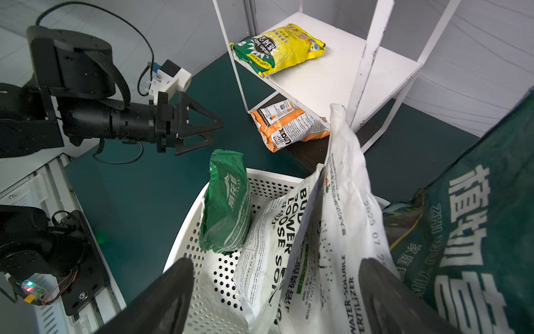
In which direction and by how much should the end effector translate sideways to align with the green bag at (462, 253)? Use a full sentence. The left-right offset of the green bag at (462, 253) with respect to the end effector is 117 mm right.
For the fingers to point straight at the white bag at (321, 303), how much horizontal and vertical travel is needed? Use a full sentence. In the plane normal to the approach direction, the tool must move to align with the white bag at (321, 303) by 45 mm right and 92 mm down.
Along the gripper's forward direction, how far do the fingertips have left to the white bag at (321, 303)? Use a full sentence. Along the tool axis, the white bag at (321, 303) sits beyond the tool tip by 37 mm.
Please state the horizontal and vertical adjustment that aligns the gripper's axis with the yellow bag at (282, 48). Use a full sentence. For a straight-on approach to the yellow bag at (282, 48), shift the end effector 16 mm right and 111 mm up.
The orange fertilizer bag at (286, 125), relative to the gripper: left side or right side? Use a full sentence. The side of the gripper that the orange fertilizer bag at (286, 125) is on is the right.
camera to the yellow bag at (282, 48) distance pls
Use a full sentence. The yellow bag at (282, 48) appears at a camera distance of 319 mm.
